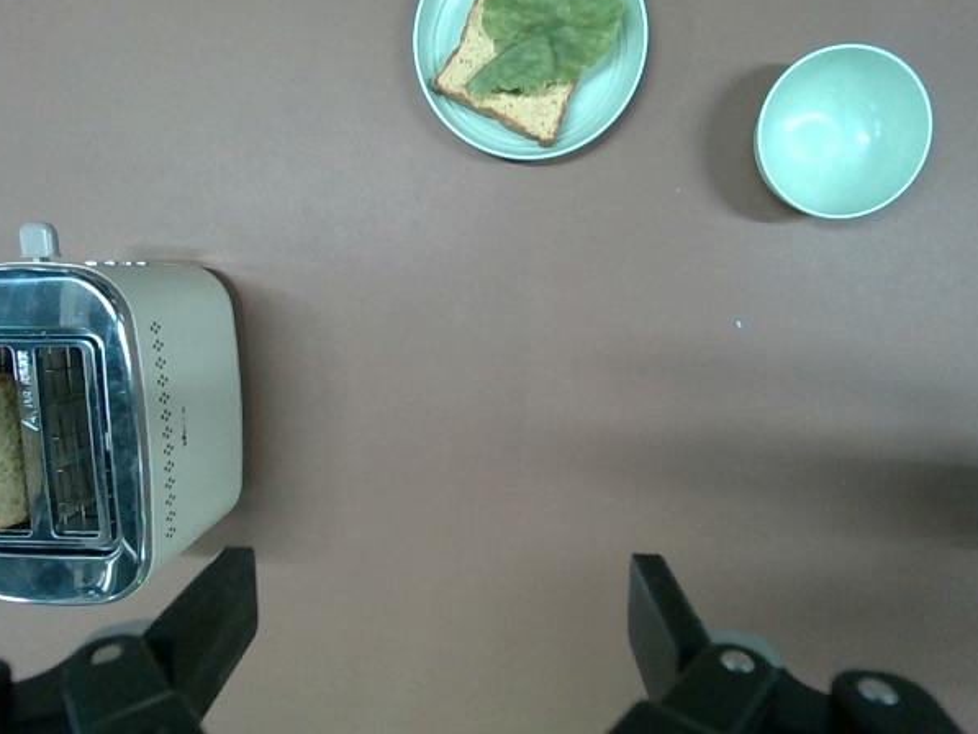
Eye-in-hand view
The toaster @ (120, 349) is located 36.7 cm from the end effector's fingertips.
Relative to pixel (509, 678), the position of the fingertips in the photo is higher.
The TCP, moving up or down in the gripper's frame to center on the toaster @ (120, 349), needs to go 3.7 cm up.
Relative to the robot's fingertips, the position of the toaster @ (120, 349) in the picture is higher.
